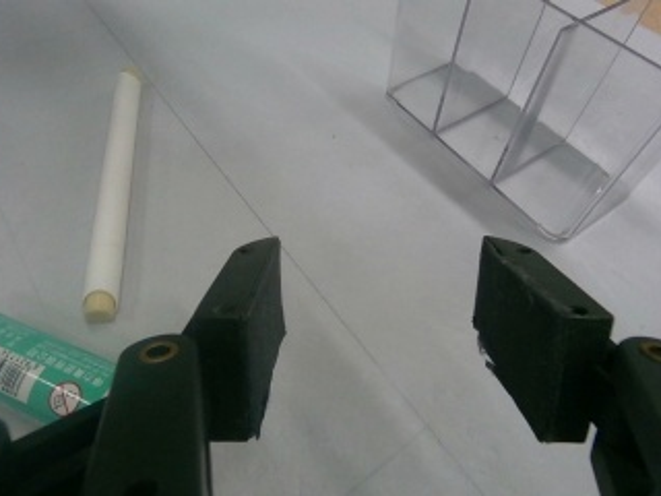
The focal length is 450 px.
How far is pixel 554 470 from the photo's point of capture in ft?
0.48

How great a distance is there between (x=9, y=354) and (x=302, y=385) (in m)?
0.09

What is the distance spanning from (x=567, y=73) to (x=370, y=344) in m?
0.12

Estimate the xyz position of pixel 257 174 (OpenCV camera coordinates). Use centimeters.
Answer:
(-3.5, -3.5, 21.8)

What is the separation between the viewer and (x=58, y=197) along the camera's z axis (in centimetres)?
20.8

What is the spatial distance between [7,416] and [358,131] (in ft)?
0.62

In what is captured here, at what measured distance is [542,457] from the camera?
15.0cm

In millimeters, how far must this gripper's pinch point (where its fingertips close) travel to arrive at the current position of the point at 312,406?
70

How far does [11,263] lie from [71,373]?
0.263 ft

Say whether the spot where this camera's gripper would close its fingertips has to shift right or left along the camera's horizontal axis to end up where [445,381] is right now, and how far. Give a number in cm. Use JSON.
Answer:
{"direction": "right", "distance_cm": 3.1}

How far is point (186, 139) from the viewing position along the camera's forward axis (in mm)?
230

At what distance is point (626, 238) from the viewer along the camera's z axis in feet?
0.66

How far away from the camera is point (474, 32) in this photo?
18.0 centimetres

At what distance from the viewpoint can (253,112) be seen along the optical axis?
0.796 ft

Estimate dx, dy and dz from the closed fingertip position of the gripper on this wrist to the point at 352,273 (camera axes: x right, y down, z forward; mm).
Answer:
(-2, 4, 76)

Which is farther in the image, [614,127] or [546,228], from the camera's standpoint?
[546,228]

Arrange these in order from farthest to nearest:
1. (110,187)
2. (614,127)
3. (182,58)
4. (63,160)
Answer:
1. (182,58)
2. (63,160)
3. (110,187)
4. (614,127)

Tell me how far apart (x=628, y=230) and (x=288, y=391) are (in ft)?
0.56

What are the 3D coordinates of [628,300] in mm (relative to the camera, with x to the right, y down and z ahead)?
(124, 22, 183)

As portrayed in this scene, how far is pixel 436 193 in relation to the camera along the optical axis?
8.41 inches

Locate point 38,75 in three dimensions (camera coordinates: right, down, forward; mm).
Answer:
(-166, -98, 257)

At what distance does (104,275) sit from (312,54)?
0.18 meters

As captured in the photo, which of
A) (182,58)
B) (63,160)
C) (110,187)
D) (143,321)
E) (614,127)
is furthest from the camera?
(182,58)

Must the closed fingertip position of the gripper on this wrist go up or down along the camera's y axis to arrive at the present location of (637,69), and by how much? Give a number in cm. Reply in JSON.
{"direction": "up", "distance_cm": 6.1}

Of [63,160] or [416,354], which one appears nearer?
[416,354]

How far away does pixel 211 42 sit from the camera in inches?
10.95
